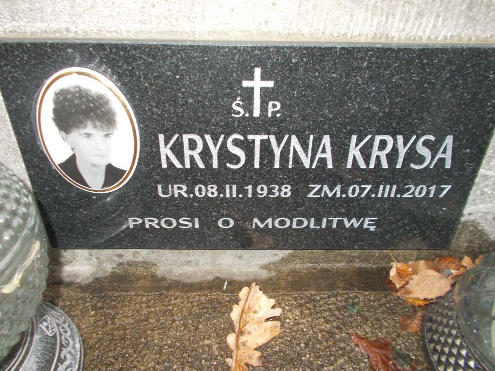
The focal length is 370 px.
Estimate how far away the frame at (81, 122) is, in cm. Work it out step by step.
Edges: (88, 68), (88, 192)
Real size ≈ 10.2 cm
Apparent size = 192 - 68 = 124 px
Distance from the camera = focal length × real size / apparent size = 370 × 10.2 / 124 = 30.4 cm
